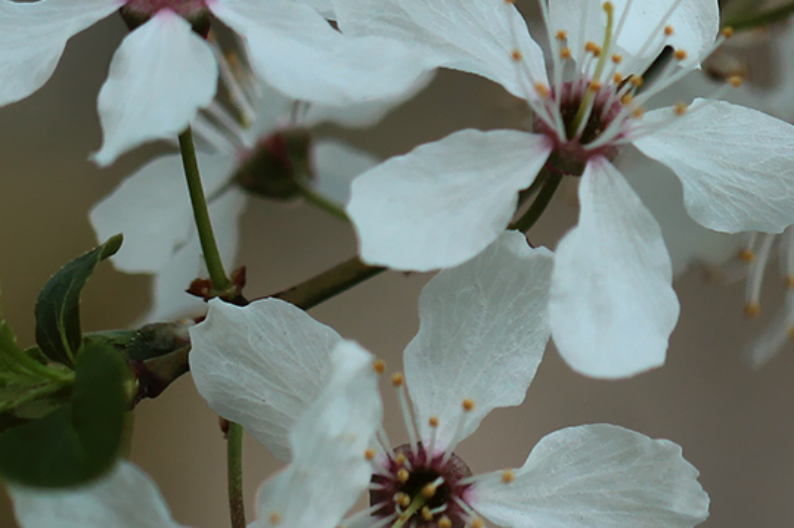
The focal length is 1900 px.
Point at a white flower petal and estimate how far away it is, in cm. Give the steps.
Position in the image: (596, 493)
Endpoints: (471, 496), (703, 491)
Apparent span = √((703 − 471)² + (496 − 491)²) = 232 px
True span ≈ 1.1 cm
Distance = focal length × true span ÷ apparent span = 1900 × 1.1 ÷ 232 = 9.0 cm
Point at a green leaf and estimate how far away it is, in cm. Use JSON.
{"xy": [101, 403], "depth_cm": 7.9}
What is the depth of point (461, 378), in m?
0.092
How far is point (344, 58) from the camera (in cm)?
8.8
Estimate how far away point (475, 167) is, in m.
0.088
